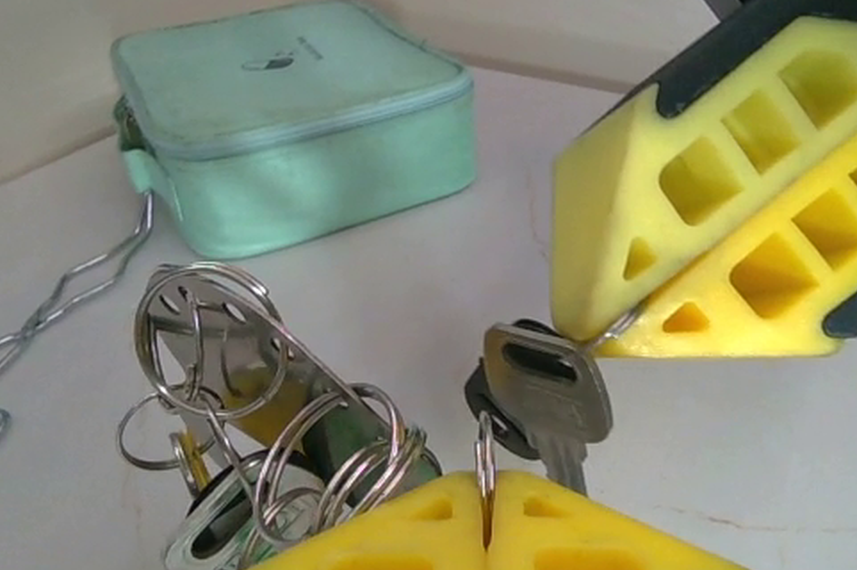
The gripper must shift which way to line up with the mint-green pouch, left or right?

Left, judging by the image.

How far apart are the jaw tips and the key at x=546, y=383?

The key at x=546, y=383 is 0.027 meters away.

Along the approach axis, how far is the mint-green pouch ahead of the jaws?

Close to 0.356 meters.

